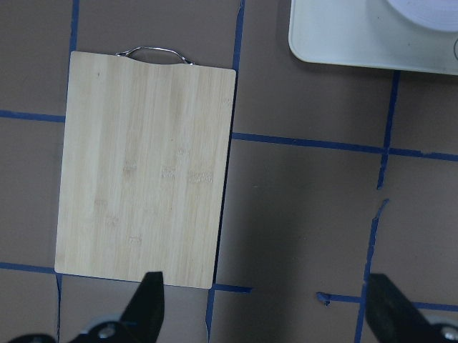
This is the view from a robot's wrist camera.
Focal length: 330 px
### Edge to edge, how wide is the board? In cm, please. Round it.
25 centimetres.

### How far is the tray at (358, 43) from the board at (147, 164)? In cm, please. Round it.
36 centimetres.

